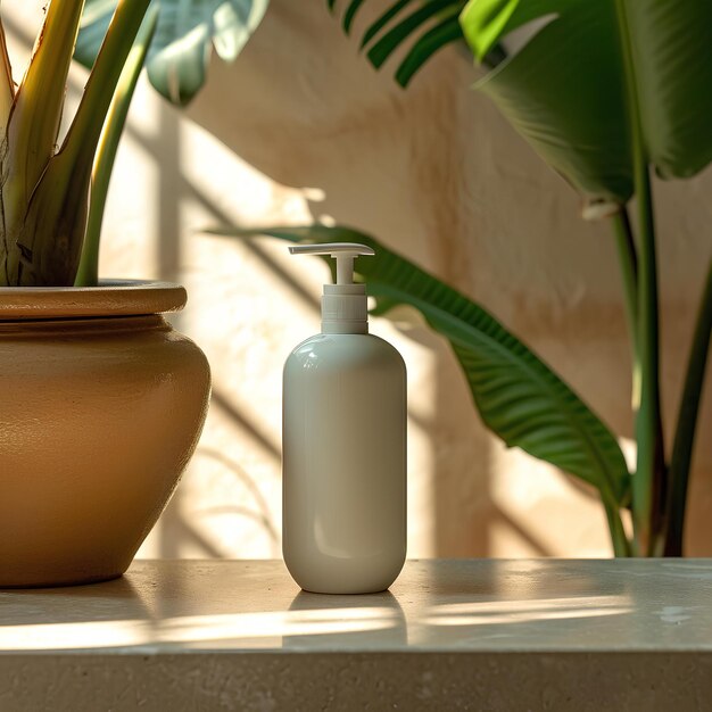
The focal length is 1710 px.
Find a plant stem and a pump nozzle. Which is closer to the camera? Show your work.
Plant stem: pixel (113, 147), depth ≈ 103.1 cm
Pump nozzle: pixel (344, 291), depth ≈ 91.1 cm
Compare the depths: 91.1 < 103.1
Closer: pump nozzle
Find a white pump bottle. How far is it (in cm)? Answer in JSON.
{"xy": [344, 444], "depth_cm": 89.5}
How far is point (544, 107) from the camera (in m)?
1.46
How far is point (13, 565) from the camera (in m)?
0.92
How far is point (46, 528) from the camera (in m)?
0.91
